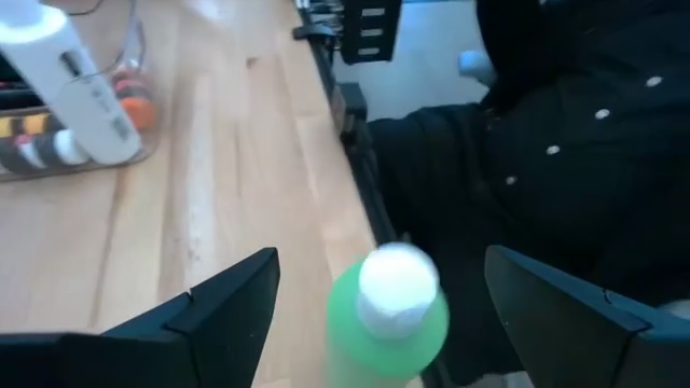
Q1. In an image editor, if I drag the tall white bottle at <44, 50> horizontally until it overlaps the gripper, which direction, right or left, do I drag?
A1. Right

Q2. Reading across the image the way English is read, which one comes earlier, the larger green bottle at <386, 301> or the white cap at <23, 17>?
A2. The white cap

Q3. Which direction, left or right, would the larger green bottle at <386, 301> need to go to end up on the other side of the tall white bottle at <44, 50> as seen by the camera?
A3. Left

Q4. A scanner reads this picture one horizontal line at a time, beginning with the bottom line. Which of the larger green bottle at <386, 301> or the tall white bottle at <44, 50> does it reach first?
A4. The larger green bottle

Q5. A rope from the camera is just long enough to reach the tall white bottle at <44, 50>. Would it reach the larger green bottle at <386, 301> too?
A5. Yes

Q6. If the gripper moved left, as seen from its wrist camera, would that carry it toward the white cap at <23, 17>?
A6. Yes

